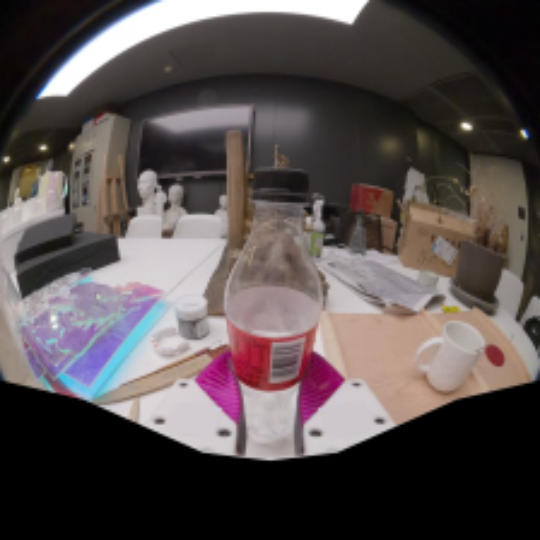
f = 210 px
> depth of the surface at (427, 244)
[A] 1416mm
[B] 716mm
B
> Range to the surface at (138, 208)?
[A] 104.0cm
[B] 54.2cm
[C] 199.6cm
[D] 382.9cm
C
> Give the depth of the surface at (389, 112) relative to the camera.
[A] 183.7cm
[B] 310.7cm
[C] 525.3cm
A
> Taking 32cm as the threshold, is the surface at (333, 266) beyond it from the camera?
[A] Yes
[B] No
A
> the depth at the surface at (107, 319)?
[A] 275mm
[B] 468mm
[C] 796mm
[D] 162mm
A
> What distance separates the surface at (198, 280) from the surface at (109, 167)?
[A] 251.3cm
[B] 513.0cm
A
